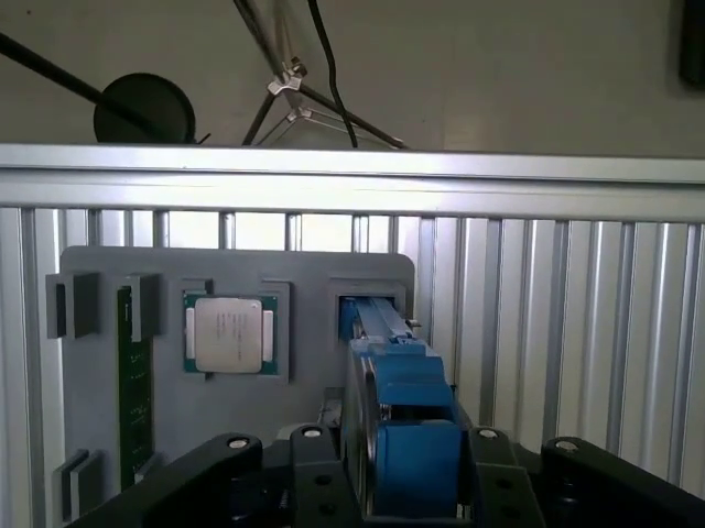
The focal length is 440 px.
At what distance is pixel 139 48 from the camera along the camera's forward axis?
101.7cm

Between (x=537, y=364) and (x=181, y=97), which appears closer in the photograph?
(x=537, y=364)

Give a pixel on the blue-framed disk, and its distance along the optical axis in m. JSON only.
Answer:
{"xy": [403, 384], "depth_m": 0.119}

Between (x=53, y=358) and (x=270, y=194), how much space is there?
0.163m

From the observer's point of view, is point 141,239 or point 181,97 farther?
point 181,97

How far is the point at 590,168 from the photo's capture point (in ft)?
0.842

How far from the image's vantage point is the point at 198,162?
0.251 metres

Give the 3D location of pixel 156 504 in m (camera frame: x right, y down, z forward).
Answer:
(-0.036, 0.043, 0.079)

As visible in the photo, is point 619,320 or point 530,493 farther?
point 619,320

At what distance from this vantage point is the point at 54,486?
0.772ft

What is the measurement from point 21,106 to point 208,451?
50.12 inches

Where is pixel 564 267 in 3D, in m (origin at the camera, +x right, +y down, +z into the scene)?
(0.127, -0.001, 0.260)

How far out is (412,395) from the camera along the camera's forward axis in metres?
0.117

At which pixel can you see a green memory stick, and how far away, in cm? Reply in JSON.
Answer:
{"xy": [132, 384], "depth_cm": 23.9}

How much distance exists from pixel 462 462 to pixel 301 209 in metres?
0.180

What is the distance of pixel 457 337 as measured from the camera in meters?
0.262

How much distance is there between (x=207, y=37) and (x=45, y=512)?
104.0 centimetres

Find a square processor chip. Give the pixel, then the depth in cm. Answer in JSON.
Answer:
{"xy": [229, 334], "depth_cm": 24.0}

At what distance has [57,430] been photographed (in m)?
0.259

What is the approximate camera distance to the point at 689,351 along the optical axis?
263 millimetres
